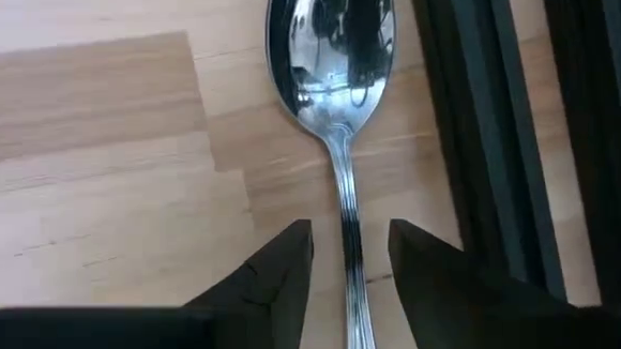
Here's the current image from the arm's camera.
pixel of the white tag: Not visible
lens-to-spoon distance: 10.0 centimeters
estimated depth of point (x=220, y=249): 10.1 centimeters
